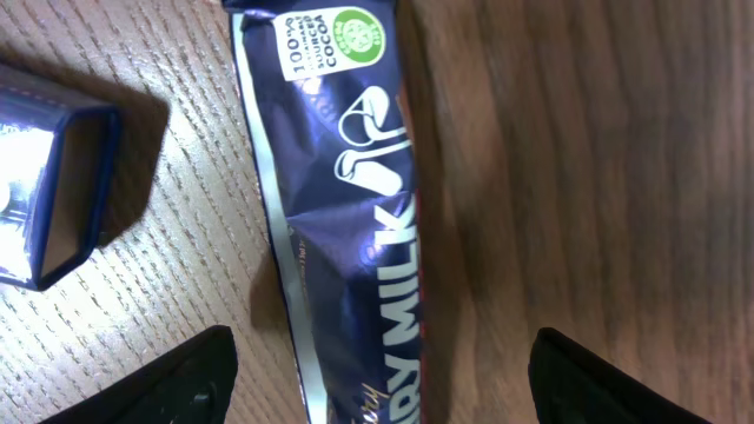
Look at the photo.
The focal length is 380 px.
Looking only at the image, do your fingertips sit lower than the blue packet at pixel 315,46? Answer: yes
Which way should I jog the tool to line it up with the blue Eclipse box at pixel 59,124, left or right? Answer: left
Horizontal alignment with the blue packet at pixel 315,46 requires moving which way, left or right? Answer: left
